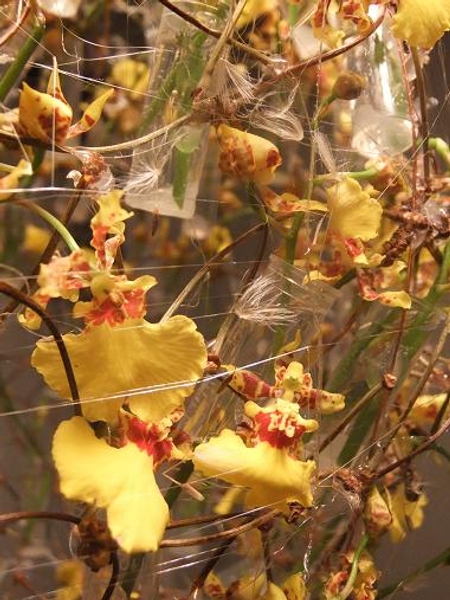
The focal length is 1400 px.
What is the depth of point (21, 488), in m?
0.260
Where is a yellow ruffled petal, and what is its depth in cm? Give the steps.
Position in the image: (128, 367)
Edges: (40, 371), (204, 361)
Apparent size = √((204 − 40)² + (371 − 361)²) = 164 px
Actual size ≈ 3.0 cm
Depth = focal length × actual size / apparent size = 1400 × 3.0 / 164 = 25.6 cm
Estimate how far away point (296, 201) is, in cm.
29.4
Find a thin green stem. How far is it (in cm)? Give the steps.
Position in the image: (349, 174)
Edges: (313, 179), (378, 172)
Apparent size = √((378 − 313)² + (179 − 172)²) = 65 px
Actual size ≈ 1.4 cm
Depth = focal length × actual size / apparent size = 1400 × 1.4 / 65 = 30.2 cm
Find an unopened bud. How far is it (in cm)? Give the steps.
Position in the image: (376, 513)
Edges: (374, 487), (378, 535)
Apparent size = √((378 − 374)² + (535 − 487)²) = 48 px
Actual size ≈ 1.1 cm
Depth = focal length × actual size / apparent size = 1400 × 1.1 / 48 = 32.1 cm
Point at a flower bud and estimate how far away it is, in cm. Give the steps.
Position in the image: (247, 155)
Edges: (217, 136), (273, 172)
Apparent size = √((273 − 217)² + (172 − 136)²) = 67 px
Actual size ≈ 1.3 cm
Depth = focal length × actual size / apparent size = 1400 × 1.3 / 67 = 27.2 cm
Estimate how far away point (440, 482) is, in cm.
34.7
